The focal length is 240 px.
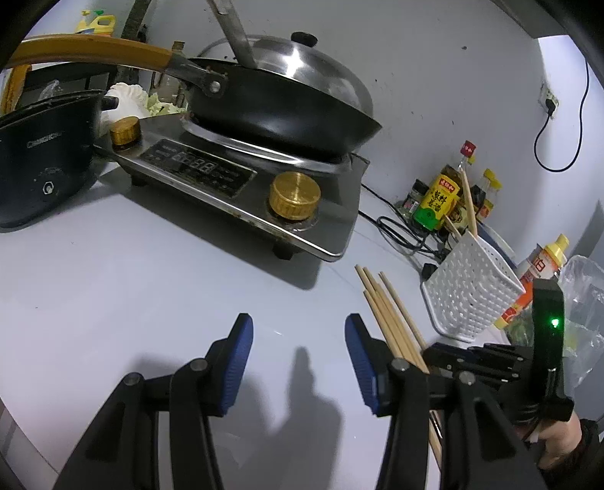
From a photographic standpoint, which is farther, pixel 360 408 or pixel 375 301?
pixel 375 301

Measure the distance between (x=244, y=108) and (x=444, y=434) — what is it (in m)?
0.281

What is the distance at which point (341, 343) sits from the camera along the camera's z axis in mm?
195

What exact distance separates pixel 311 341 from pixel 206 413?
0.450 feet

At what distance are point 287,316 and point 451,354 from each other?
0.174 m

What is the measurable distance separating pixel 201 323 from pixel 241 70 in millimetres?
226

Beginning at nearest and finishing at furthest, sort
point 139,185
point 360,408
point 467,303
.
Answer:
point 360,408, point 467,303, point 139,185

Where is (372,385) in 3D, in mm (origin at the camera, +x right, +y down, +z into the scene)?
(25, 49, 69)

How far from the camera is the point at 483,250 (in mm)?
221

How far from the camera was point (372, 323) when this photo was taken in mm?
229

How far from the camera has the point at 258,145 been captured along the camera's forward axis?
24.3 cm

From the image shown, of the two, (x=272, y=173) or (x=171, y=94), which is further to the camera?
(x=171, y=94)

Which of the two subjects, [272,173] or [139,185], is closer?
[272,173]

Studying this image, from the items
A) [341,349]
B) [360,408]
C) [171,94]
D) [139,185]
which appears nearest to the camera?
[360,408]

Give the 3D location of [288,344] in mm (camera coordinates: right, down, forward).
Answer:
(-11, 79, 176)

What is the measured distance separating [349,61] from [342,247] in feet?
1.802

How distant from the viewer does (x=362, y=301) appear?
0.826 ft

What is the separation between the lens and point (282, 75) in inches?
6.97

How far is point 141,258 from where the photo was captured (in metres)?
0.181

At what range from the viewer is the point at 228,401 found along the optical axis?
2.61 inches

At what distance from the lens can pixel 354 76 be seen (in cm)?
27.1

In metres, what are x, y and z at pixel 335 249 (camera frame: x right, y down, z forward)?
(0.027, 0.003, 0.188)

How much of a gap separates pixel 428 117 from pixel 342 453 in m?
0.677
